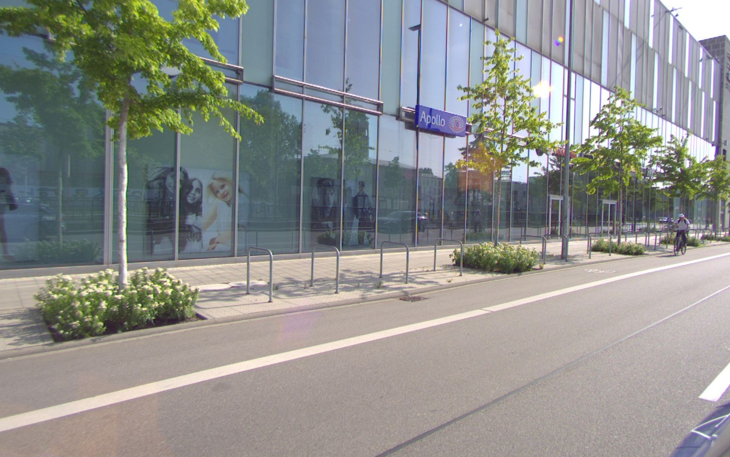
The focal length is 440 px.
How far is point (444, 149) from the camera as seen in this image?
16.7 m

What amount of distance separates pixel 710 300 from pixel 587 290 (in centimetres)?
199

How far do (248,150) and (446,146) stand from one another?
49.8 m

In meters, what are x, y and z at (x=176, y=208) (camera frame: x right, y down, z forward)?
(-4.94, -0.51, 11.28)

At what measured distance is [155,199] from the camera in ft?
33.5

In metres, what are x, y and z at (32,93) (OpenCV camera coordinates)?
(-8.17, -3.18, 10.40)

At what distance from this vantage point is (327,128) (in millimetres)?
18272

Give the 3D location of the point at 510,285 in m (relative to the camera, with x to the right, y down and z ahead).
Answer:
(3.19, 1.19, 9.70)

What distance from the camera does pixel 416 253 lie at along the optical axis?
14.9m

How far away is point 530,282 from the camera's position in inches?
403

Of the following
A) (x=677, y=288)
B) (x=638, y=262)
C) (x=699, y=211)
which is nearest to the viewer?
(x=677, y=288)

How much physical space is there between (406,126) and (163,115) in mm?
9706

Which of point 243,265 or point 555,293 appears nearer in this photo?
point 555,293

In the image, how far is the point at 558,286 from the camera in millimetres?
9478

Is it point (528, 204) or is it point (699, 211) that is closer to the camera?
point (528, 204)

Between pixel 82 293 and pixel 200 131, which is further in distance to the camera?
pixel 200 131

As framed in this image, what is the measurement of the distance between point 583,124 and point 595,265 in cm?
1408

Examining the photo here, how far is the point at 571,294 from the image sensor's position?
28.2 feet

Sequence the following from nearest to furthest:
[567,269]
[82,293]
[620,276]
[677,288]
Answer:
[82,293] → [677,288] → [620,276] → [567,269]

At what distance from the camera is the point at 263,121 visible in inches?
286

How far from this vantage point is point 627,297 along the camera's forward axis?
27.8ft

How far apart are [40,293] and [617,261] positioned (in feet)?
52.1

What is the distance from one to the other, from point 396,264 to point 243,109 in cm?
660
